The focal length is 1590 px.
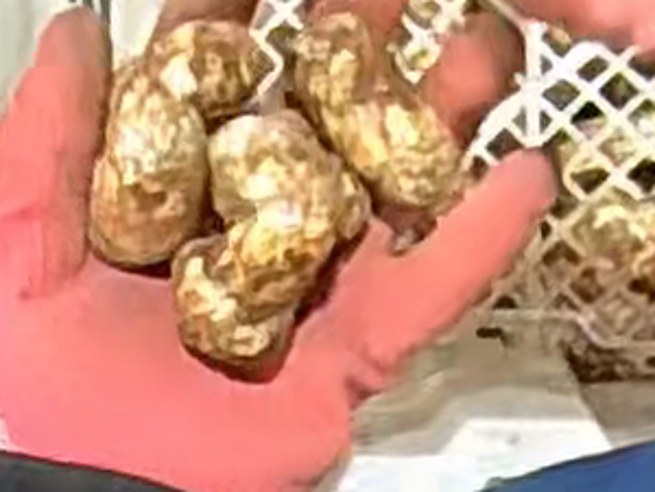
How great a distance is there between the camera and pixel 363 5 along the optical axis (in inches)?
14.70

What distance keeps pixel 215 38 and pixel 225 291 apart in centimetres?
5.5

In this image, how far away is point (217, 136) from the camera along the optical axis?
35.4 centimetres

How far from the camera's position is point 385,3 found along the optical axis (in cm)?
37.3

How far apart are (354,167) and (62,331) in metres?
0.075

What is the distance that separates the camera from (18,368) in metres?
0.342

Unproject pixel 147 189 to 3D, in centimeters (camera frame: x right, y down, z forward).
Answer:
(-3.9, -1.2, 33.9)

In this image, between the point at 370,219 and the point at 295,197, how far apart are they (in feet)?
0.140

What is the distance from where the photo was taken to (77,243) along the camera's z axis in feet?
1.146

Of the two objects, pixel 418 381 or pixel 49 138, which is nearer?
pixel 49 138

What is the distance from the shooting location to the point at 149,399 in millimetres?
354

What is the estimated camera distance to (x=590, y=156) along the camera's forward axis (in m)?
0.554

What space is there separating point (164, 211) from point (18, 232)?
0.032m

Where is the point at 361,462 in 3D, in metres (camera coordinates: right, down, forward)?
(0.008, 0.053, 0.392)

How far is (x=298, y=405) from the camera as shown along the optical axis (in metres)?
0.365

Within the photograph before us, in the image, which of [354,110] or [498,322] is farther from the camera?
[498,322]

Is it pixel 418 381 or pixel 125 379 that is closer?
pixel 125 379

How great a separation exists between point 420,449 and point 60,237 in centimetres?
10.7

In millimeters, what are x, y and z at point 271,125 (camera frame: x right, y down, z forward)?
(-12, -27, 352)

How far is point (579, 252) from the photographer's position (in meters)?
0.551

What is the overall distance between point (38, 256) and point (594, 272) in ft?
0.855
